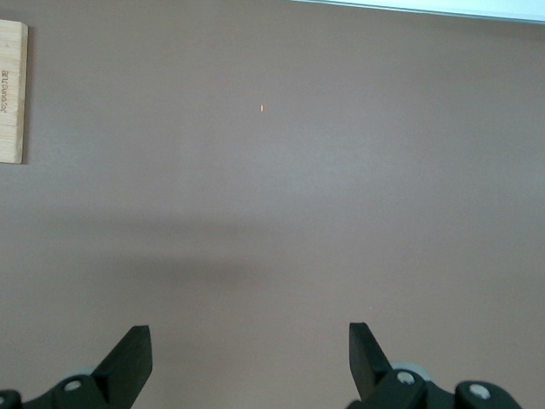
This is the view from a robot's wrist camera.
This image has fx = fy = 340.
Question: Measure how far the spot at (140, 297) and the spot at (80, 90) are from each other. Report lengths in meters.
Answer: 0.379m

Question: Estimate the camera's range to the spot at (423, 164). Report lengths in meters.
Answer: 0.601m

Question: Please report the distance between the lens and the spot at (298, 203). Report lengths in meters.
Answer: 0.600m

